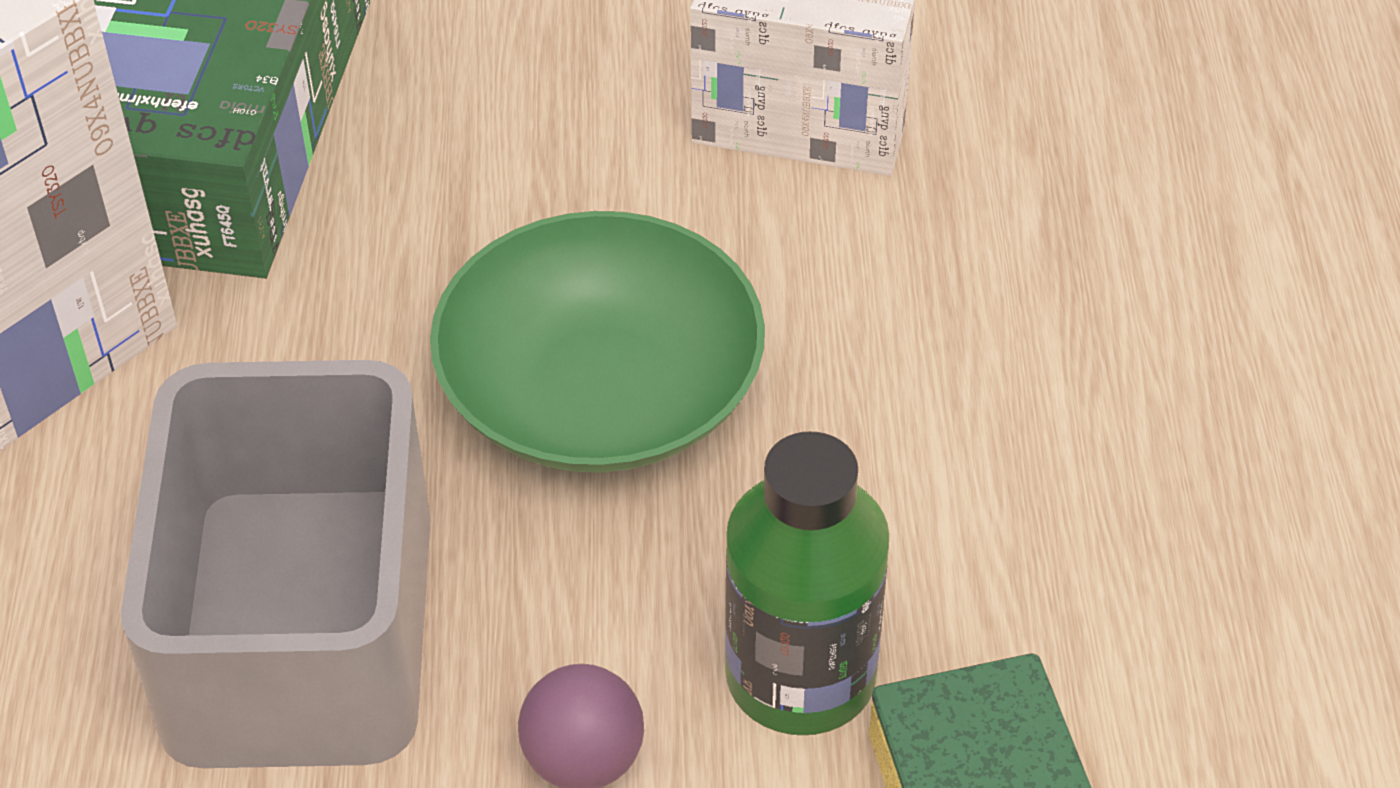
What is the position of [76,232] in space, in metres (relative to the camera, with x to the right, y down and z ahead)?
(-0.228, -0.059, 0.899)

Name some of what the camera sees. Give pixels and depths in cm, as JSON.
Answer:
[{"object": "ball", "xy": [581, 727], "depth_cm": 80.9}, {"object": "box", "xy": [802, 79], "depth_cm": 99.4}]

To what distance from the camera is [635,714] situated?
822 millimetres

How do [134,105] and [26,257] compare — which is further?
[134,105]

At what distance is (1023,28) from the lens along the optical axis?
42.61 inches

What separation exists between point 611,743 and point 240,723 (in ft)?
0.412

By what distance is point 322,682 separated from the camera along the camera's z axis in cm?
80.5

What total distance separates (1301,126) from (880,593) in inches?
13.85

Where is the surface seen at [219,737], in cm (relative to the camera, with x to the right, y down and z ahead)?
(-16.3, 11.6, 83.0)

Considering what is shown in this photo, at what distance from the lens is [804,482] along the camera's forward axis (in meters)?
0.775

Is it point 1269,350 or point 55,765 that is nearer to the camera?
point 55,765

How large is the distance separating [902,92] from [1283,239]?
0.167m

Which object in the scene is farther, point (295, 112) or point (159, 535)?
point (295, 112)

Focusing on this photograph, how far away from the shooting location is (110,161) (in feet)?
2.924

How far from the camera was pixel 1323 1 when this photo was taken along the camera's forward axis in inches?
43.02

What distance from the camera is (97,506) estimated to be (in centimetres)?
91.7

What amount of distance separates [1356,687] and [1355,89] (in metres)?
0.308

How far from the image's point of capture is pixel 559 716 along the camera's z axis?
811mm
